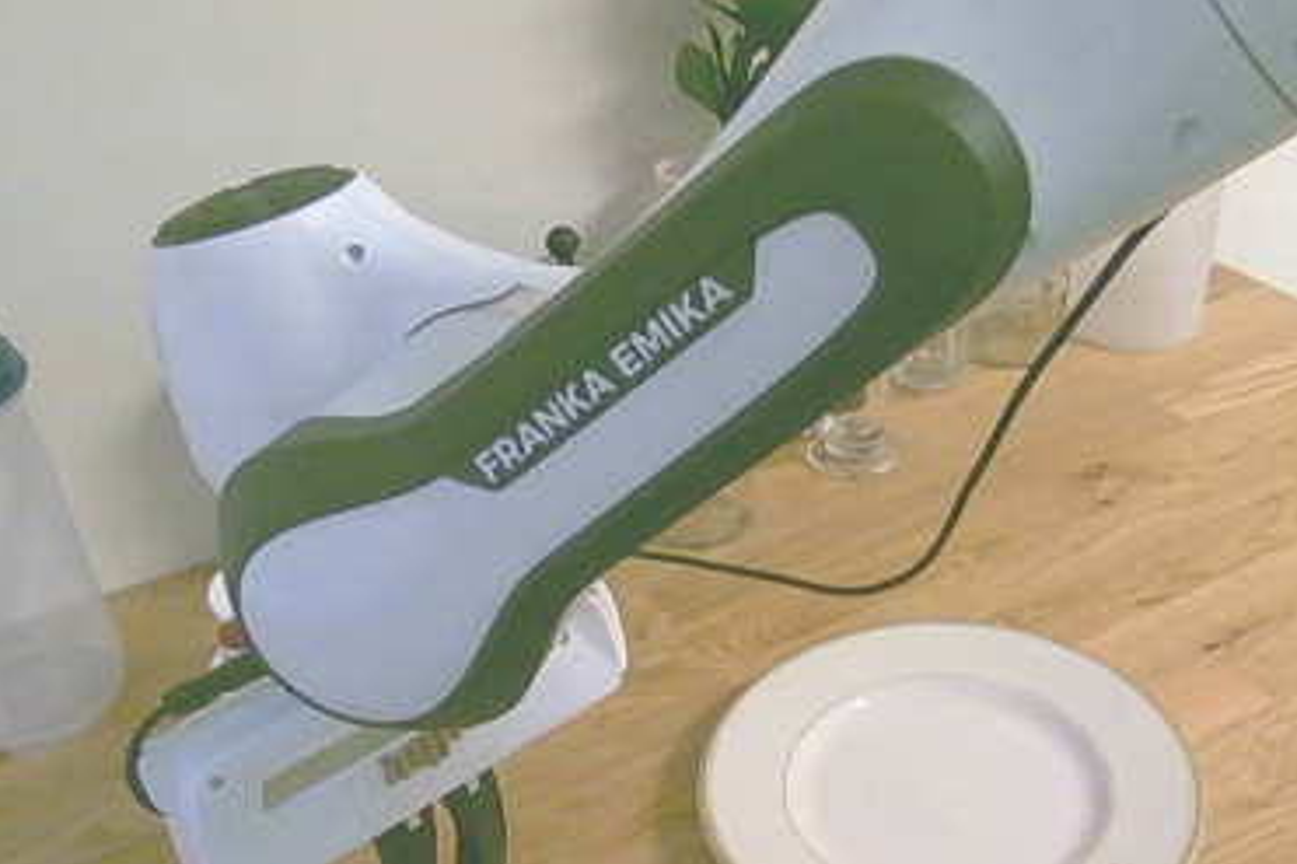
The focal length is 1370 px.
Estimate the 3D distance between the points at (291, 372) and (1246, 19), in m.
0.302
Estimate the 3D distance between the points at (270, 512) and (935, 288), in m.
0.185
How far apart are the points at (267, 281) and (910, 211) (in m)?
0.230
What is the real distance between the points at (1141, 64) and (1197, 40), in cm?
1.3
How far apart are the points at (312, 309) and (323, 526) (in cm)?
11.2
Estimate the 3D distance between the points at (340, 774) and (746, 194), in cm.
33.0
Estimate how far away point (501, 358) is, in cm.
33.3
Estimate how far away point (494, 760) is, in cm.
60.0
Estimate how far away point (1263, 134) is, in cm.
32.5
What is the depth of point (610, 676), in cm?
62.0
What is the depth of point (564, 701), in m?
0.607
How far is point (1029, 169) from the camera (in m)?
0.305
